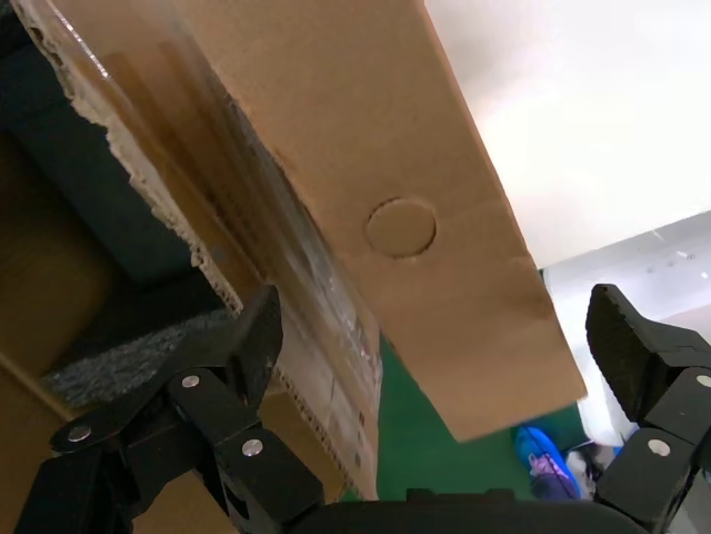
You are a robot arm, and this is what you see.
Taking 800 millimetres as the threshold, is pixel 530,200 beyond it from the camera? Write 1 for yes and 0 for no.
0
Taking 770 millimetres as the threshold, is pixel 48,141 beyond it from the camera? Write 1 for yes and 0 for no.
0
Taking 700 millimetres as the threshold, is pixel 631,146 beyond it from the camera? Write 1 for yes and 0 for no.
0
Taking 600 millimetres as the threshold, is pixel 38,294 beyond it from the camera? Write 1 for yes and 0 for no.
0
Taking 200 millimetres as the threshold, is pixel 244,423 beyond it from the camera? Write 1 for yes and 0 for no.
0
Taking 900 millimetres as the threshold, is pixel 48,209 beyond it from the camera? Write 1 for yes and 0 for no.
0
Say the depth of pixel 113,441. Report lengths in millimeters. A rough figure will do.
roughly 97 millimetres
